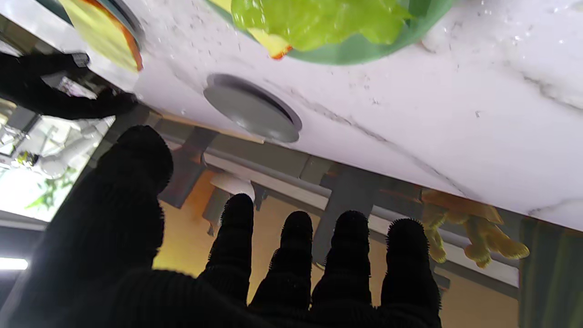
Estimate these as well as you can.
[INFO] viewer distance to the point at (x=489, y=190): 33.4 cm
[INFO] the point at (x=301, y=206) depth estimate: 55.5 cm
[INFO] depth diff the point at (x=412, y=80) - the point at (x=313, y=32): 6.1 cm
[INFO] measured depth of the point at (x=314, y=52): 19.9 cm
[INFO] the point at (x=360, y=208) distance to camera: 49.3 cm
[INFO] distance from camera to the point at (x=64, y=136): 193.0 cm
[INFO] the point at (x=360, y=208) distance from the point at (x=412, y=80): 32.7 cm
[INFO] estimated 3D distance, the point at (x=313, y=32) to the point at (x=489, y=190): 34.1 cm
